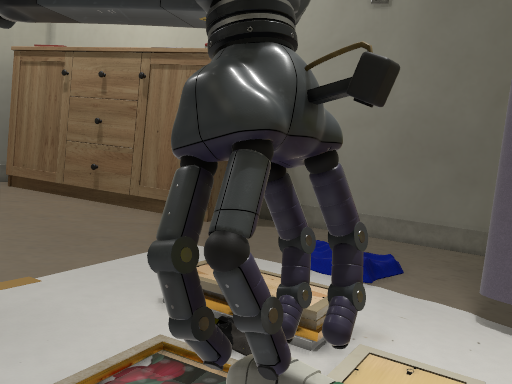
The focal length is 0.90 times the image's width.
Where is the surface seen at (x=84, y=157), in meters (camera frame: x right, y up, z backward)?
(-0.928, 0.187, -2.517)

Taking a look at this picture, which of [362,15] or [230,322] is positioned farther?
[362,15]

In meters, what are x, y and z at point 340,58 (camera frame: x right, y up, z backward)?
(0.432, 0.683, -2.381)

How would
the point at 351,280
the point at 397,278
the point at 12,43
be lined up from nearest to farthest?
the point at 351,280 < the point at 397,278 < the point at 12,43

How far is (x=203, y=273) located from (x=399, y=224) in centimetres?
149.6

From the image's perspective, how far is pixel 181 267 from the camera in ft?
0.834

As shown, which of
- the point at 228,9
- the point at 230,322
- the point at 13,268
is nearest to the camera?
the point at 228,9

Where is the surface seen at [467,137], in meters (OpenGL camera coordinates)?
(0.979, 0.252, -2.153)

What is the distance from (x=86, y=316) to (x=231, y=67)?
765 millimetres

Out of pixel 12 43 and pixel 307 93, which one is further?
pixel 12 43

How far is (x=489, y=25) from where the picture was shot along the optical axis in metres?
2.105

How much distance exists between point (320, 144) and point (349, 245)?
7.4cm

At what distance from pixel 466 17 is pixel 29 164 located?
7.986ft

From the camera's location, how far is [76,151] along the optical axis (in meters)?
2.539

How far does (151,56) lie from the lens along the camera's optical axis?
2325 mm

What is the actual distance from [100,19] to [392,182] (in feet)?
6.643

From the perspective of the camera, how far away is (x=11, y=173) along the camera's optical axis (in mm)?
2745

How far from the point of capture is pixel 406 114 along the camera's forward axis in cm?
225.9

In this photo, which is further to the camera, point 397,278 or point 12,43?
point 12,43

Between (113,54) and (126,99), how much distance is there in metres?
0.252

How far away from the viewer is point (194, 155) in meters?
0.275

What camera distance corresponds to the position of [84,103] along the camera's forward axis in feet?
8.225

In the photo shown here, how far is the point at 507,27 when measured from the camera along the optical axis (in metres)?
2.076
